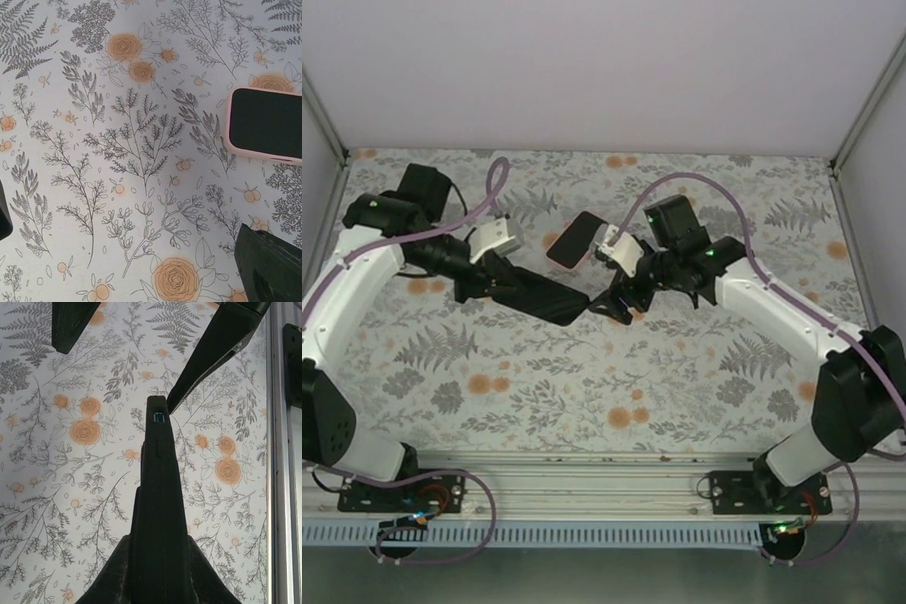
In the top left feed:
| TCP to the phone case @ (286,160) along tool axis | 16.1 centimeters. |
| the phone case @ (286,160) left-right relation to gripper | Right. |
